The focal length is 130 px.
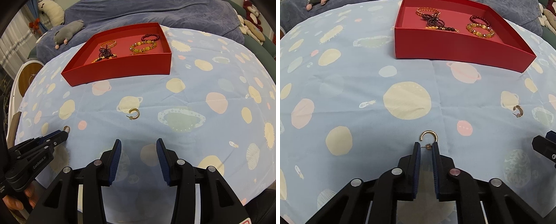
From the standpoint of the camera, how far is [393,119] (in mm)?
139

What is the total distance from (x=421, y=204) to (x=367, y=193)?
2.42 inches

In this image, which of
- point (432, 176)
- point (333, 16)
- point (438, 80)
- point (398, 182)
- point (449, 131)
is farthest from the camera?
point (333, 16)

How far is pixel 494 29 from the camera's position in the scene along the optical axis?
260 millimetres

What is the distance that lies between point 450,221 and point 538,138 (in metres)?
0.129

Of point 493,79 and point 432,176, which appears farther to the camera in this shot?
point 493,79

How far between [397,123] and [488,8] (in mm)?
398

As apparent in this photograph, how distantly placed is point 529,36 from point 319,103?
0.642m

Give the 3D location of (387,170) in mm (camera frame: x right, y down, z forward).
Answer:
(-29, 55, 115)

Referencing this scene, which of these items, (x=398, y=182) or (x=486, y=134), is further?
(x=486, y=134)

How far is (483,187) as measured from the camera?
66 millimetres

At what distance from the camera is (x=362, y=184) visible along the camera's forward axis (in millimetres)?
67

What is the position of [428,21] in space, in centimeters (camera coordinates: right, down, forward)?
(2.0, -18.5, 22.8)

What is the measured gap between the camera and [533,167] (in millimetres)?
117

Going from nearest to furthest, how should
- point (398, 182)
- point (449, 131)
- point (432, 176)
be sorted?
point (398, 182), point (432, 176), point (449, 131)

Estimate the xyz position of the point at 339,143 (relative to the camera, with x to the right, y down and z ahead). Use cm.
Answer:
(-8.4, 3.3, 12.2)

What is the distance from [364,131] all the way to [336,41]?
20.2 centimetres

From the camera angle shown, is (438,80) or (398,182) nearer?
(398,182)

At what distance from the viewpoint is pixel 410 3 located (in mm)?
272

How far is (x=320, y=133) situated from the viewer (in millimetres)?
125

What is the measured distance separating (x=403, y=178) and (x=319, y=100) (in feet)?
0.492

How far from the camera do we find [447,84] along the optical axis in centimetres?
16.4

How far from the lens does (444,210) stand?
0.100 meters
